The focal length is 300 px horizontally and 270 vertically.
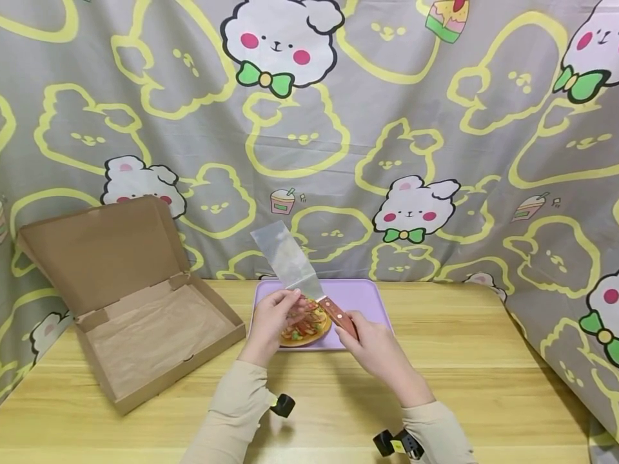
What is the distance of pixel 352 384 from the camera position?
0.542 m

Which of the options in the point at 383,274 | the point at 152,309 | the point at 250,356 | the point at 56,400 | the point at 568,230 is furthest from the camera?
the point at 383,274

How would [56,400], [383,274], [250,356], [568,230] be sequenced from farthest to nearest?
[383,274] > [568,230] > [56,400] > [250,356]

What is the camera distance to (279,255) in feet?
1.849

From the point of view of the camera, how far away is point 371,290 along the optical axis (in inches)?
29.68

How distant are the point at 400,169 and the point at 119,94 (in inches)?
22.06

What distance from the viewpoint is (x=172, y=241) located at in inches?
28.38

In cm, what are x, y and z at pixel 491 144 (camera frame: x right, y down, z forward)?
(37.3, -19.9, 61.8)

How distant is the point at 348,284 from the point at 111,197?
0.592m

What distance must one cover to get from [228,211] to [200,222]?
7.0cm

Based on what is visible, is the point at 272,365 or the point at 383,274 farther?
the point at 383,274

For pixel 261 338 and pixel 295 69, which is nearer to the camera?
pixel 261 338

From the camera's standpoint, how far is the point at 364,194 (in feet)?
2.176

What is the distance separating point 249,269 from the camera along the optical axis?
2.495 feet

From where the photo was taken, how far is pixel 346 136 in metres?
0.586

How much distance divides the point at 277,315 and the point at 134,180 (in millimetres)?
449

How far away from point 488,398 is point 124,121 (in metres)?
0.866

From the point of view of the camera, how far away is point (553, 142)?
491 mm

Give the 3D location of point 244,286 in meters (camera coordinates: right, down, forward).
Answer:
(-0.162, 0.151, 0.741)

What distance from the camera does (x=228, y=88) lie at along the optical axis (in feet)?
1.711

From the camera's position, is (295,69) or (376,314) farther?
(376,314)

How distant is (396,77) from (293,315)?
50.6 centimetres

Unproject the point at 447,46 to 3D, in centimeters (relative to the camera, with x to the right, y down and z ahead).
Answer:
(24.7, -36.8, 53.8)
